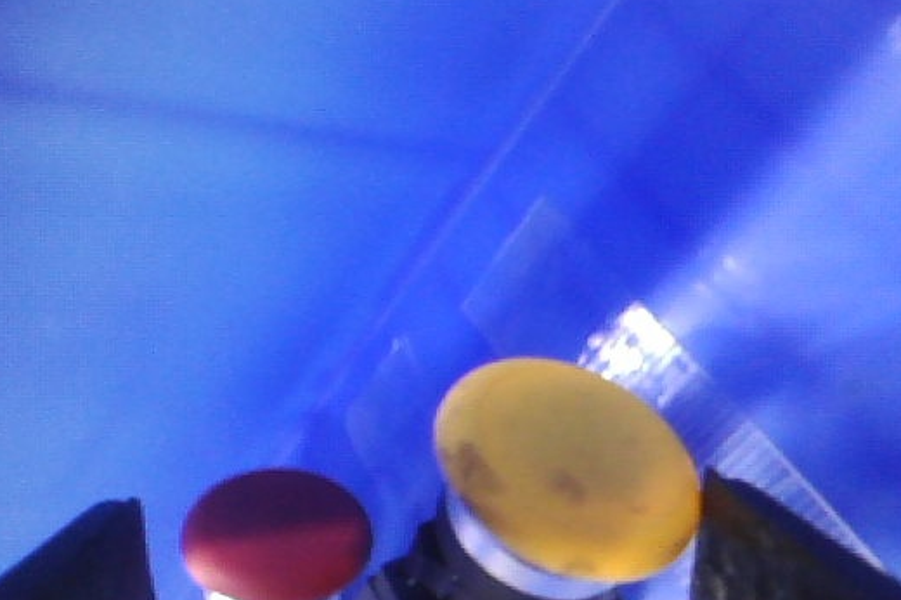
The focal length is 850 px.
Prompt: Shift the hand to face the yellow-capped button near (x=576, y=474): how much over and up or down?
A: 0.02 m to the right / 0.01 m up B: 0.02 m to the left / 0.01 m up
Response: A

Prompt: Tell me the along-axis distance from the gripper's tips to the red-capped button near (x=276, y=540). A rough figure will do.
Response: 0.05 m.

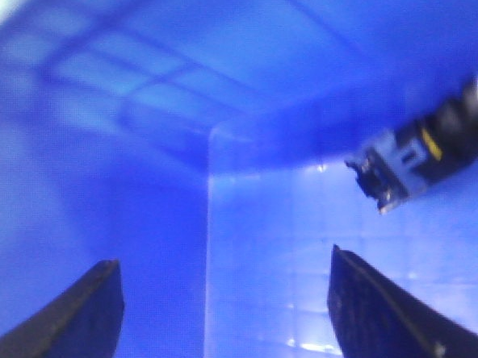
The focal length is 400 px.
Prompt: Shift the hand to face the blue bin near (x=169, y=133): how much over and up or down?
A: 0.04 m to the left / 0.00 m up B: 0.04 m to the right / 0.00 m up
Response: A

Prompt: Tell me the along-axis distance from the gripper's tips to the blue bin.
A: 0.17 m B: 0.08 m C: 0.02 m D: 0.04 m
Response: A

